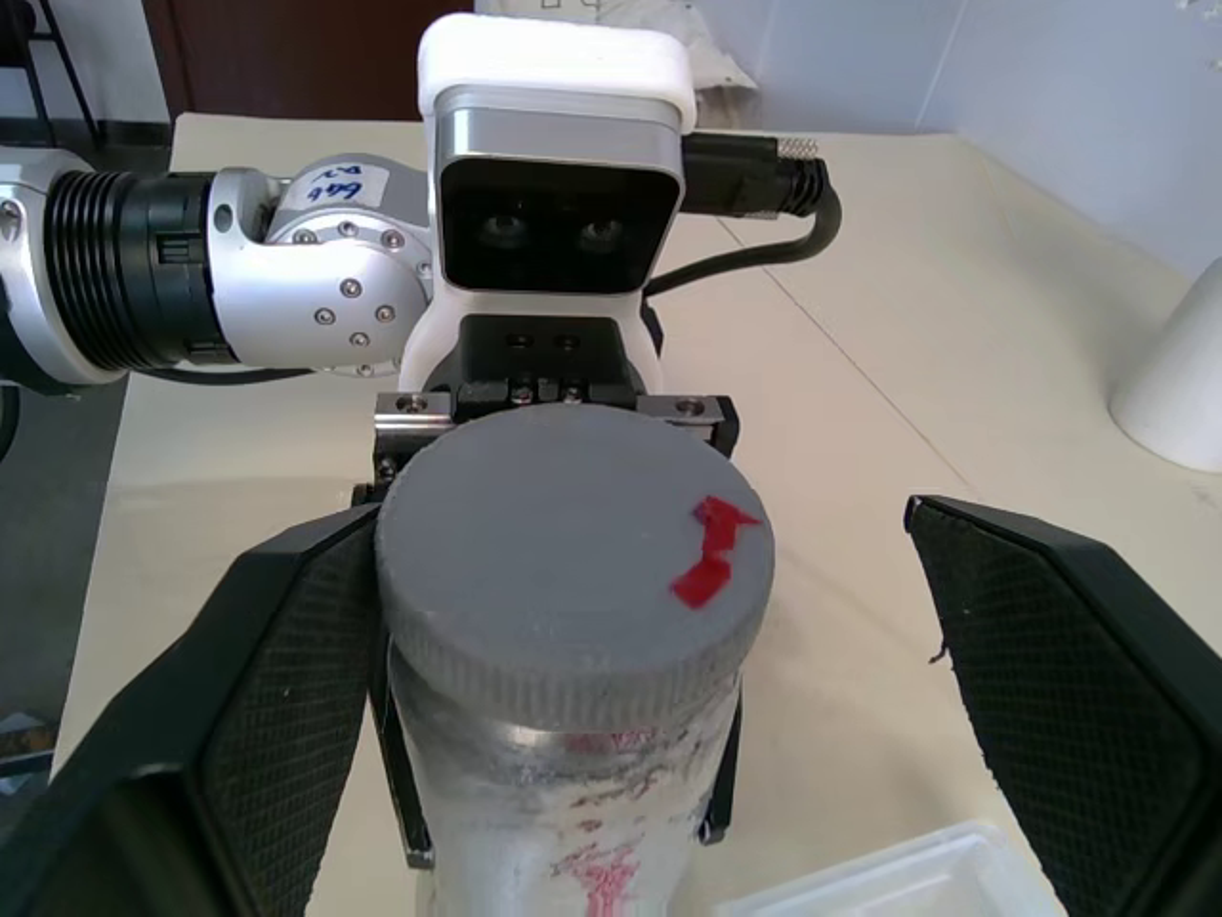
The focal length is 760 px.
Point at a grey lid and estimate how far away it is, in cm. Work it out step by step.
Position in the image: (541, 530)
Edge pixels: (379, 568), (772, 568)
Apparent size = 772 - 379 = 393 px
Real size ~ 4.1 cm
Depth = focal length * real size / apparent size = 760 * 4.1 / 393 = 7.9 cm
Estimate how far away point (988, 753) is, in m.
0.085
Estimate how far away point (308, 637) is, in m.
0.072
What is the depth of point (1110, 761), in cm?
6.5
